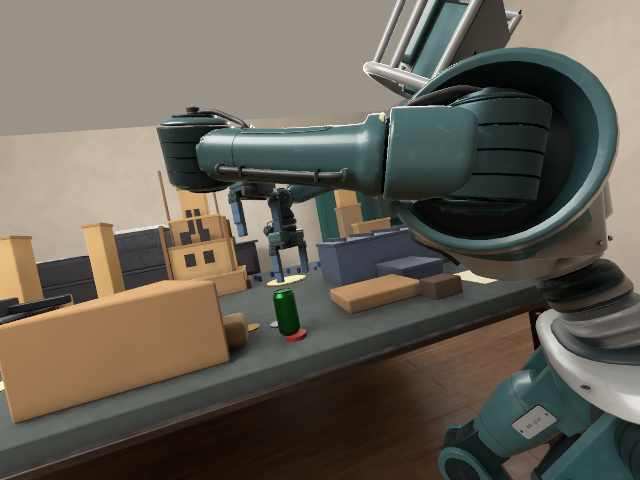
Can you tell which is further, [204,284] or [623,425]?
[204,284]

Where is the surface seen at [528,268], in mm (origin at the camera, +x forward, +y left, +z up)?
(348, -284, -39)

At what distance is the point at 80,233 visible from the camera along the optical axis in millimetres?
3511

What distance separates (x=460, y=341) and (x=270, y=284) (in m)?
1.536

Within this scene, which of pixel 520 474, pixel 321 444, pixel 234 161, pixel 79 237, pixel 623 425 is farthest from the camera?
pixel 79 237

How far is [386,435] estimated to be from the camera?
4.103ft

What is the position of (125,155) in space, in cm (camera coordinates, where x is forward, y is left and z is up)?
(365.5, 278.5, 121.0)

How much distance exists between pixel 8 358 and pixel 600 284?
3.531 feet

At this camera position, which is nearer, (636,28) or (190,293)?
(190,293)

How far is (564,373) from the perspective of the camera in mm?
341

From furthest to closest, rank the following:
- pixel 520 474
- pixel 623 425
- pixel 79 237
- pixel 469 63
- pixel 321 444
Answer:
pixel 79 237 > pixel 321 444 > pixel 520 474 > pixel 623 425 > pixel 469 63

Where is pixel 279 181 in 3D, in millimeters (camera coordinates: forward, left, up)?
(276, 44, 63)

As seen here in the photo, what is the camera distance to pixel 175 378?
2.076ft

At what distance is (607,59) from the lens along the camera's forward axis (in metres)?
1.939

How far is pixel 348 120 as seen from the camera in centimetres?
450.9

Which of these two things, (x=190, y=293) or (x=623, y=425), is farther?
(x=190, y=293)

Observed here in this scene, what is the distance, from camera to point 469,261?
402 millimetres

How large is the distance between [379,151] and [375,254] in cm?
109.5

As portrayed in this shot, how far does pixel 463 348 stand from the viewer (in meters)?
1.882

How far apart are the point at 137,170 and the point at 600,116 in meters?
4.605

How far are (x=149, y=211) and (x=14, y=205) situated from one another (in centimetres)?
155.6

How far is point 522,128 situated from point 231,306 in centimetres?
132.1

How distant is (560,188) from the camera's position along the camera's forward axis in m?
0.246
